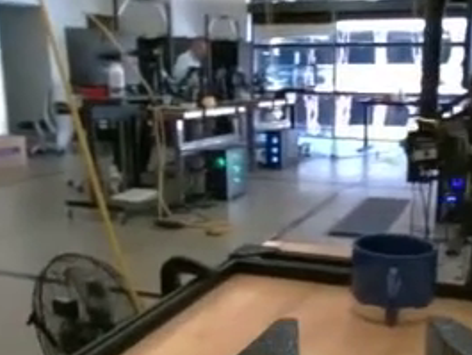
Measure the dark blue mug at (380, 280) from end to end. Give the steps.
Physical span ≈ 9.8 cm
Edges: (351, 280), (435, 280)
Apparent span = 435 − 351 = 84 px
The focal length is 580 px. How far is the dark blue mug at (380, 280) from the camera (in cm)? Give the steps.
Depth = focal length × physical span / apparent span = 580 × 9.8 / 84 = 67.7 cm
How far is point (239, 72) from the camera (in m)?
5.46
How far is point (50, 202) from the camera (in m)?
5.09
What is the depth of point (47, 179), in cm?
588.5
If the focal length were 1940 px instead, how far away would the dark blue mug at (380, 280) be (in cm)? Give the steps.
Depth = focal length × physical span / apparent span = 1940 × 9.8 / 84 = 226.3 cm
